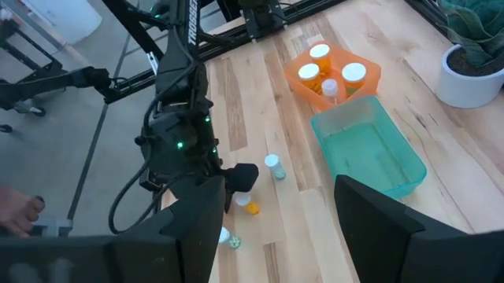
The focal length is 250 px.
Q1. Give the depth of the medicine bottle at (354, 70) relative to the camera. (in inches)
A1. I'd estimate 20.1 in.

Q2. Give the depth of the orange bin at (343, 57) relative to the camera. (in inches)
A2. I'd estimate 22.3 in.

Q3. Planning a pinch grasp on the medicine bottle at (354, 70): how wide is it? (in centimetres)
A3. roughly 4.1 cm

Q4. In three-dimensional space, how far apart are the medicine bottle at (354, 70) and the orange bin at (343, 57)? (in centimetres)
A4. ~7.3 cm

